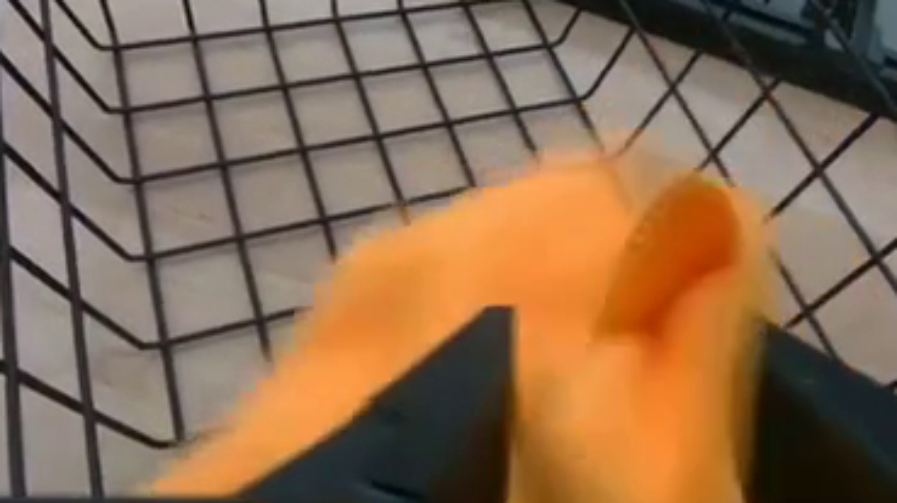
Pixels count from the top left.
<question>What lateral correction lines the TCP up with the orange towel near column 572, row 319?</question>
<answer>8 mm left.</answer>
<question>what is distance of the orange towel near column 572, row 319 to the camera</question>
<answer>105 mm.</answer>
